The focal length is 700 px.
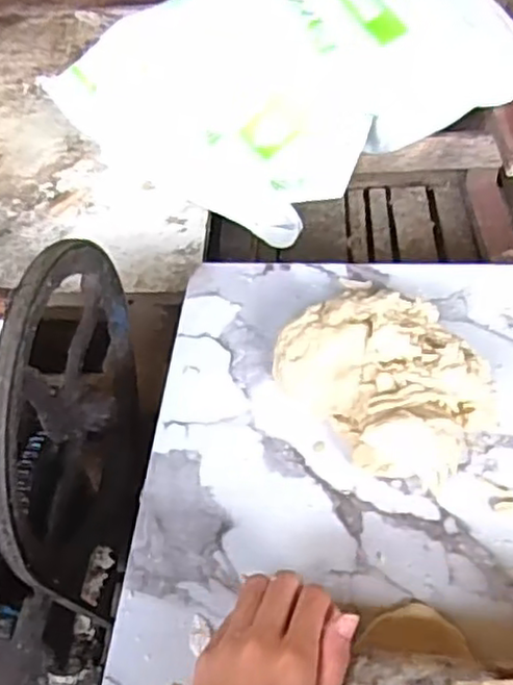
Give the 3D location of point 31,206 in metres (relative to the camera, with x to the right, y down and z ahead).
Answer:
(-0.336, -0.203, 1.049)

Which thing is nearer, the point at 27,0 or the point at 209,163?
the point at 209,163

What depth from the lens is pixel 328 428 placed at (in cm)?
51.5

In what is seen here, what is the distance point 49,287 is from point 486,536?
1.076 ft

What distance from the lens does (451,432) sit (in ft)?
1.540

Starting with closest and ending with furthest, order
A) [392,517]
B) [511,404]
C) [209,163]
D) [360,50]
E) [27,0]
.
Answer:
[392,517]
[511,404]
[360,50]
[209,163]
[27,0]

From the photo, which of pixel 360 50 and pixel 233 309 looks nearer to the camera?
pixel 233 309

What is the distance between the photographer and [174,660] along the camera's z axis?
1.389 feet

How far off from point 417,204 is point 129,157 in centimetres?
51.4

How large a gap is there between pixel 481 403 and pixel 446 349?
0.054m

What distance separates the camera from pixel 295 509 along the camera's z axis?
0.481 metres

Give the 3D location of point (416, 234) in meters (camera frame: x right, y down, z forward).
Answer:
(0.273, -0.183, 1.208)

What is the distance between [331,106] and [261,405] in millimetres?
591

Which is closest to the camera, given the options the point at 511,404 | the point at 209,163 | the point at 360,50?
the point at 511,404

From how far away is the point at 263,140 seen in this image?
1022mm

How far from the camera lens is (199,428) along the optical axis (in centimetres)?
53.1

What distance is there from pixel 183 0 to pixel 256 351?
0.652m

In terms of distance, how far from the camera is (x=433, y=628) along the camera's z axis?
41.6cm

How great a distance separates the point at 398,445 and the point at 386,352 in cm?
7.5

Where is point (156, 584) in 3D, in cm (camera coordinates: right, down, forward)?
(-6.5, 15.7, 45.3)

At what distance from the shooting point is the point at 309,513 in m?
0.478

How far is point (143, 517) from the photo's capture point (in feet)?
1.594

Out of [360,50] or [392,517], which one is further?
[360,50]
